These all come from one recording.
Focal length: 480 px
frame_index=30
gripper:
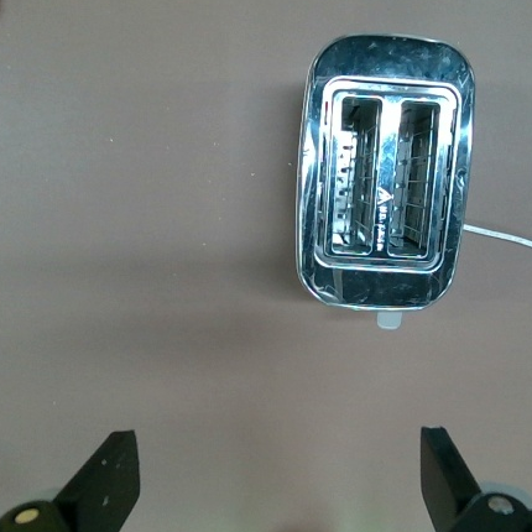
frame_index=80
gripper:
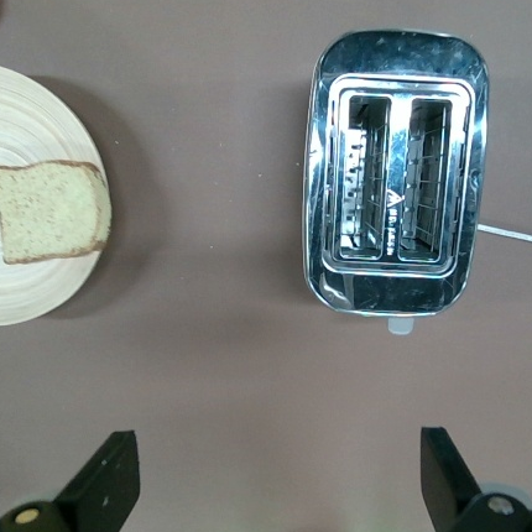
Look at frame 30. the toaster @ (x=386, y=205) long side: 9.6 inches.
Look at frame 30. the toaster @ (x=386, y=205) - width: 6.0 inches.
